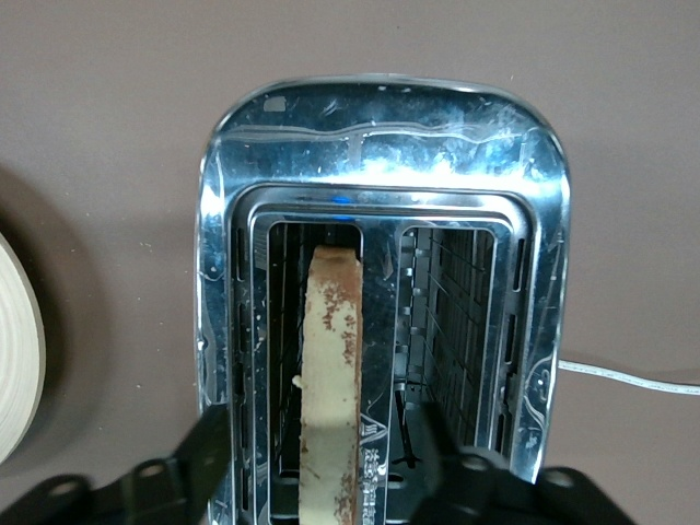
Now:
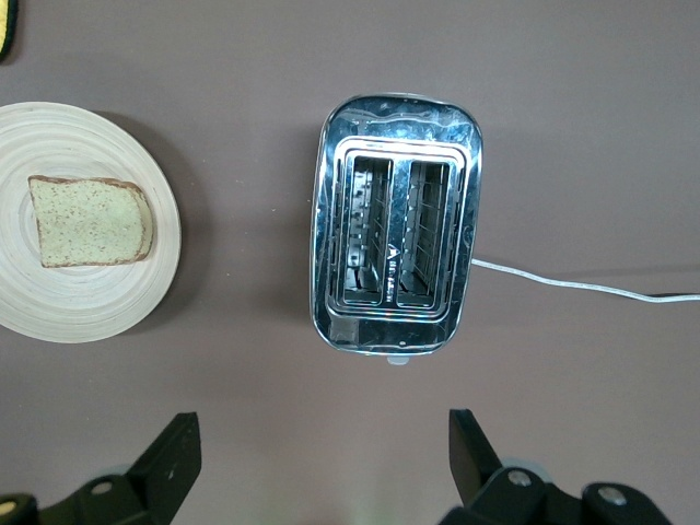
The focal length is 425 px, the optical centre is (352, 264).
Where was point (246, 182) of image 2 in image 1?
[155, 245]
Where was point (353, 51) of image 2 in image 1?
[314, 27]
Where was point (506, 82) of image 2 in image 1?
[576, 62]
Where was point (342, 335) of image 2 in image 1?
out of view
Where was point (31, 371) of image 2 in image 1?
out of view
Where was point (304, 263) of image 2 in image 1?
hidden
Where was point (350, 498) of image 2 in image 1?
out of view
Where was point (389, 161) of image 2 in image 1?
[353, 228]
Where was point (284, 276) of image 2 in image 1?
hidden
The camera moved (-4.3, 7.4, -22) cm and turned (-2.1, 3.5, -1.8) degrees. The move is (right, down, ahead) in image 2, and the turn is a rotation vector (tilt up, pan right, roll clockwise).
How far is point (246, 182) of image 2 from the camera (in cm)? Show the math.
Same point in image 1: (155, 245)
Lens distortion: small
With the camera's turn undone = (155, 245) rotated by (2.1, -3.5, 1.8) degrees = (123, 222)
Disparity in x = 123 − 246 = -123 px
Pixels from centre = 123 − 352 = -229 px
Depth = (focal length × move right − pixels from centre × move ahead) / disparity = (425 × (-4.3) − (-229) × (-22)) / (-123) = (-1827.5 − 5038) / (-123) = -6865.5 / (-123) = 55.8 cm
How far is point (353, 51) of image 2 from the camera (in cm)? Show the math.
Same point in image 1: (314, 27)
Lens distortion: small
With the camera's turn undone = (314, 27) rotated by (2.1, -3.5, 1.8) degrees = (294, 3)
Disparity in x = 294 − 353 = -59 px
Pixels from centre = 294 − 352 = -58 px
Depth = (focal length × move right − pixels from centre × move ahead) / disparity = (425 × (-4.3) − (-58) × (-22)) / (-59) = (-1827.5 − 1276) / (-59) = -3103.5 / (-59) = 52.6 cm
